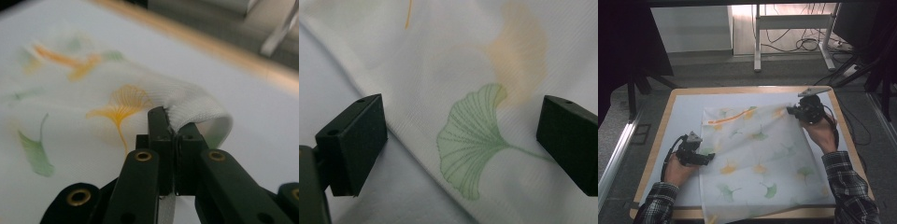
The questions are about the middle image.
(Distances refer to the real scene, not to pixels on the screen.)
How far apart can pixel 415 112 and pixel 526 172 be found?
57 millimetres

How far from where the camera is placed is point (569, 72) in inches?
4.12

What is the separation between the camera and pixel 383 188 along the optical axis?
9.1 cm

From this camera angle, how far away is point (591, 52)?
10.7 cm

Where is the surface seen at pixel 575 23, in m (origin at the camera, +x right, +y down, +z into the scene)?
(0.070, -0.048, 0.110)

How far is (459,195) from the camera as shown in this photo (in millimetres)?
83

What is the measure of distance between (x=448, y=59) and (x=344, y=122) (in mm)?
62

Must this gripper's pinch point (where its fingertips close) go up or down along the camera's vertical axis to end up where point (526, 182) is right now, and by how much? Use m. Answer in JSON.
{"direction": "down", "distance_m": 0.028}

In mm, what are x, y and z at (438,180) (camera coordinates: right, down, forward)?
(-4, 29, 85)

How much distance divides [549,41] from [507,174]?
0.075 metres

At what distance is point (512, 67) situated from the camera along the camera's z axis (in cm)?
10.6

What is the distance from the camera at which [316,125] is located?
10.2cm

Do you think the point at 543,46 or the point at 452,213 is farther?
the point at 543,46

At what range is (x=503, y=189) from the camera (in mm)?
86

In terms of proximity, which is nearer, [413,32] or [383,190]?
[383,190]

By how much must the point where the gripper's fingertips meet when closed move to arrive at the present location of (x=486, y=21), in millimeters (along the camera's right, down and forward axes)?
(12, -54, 5)

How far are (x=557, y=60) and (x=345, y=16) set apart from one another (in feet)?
0.428

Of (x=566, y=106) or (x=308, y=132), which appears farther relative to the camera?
(x=308, y=132)

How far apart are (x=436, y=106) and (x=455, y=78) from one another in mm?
18

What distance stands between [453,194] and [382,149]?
3.6 cm

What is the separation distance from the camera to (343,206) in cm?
8.7

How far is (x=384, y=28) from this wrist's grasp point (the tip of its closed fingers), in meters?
0.069

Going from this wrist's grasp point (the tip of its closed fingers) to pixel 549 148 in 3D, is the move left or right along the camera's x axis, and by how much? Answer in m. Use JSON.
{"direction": "right", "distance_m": 0.033}

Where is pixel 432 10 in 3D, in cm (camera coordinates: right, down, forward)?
(-1.0, -6.1, 12.1)

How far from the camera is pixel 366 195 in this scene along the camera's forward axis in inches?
3.52
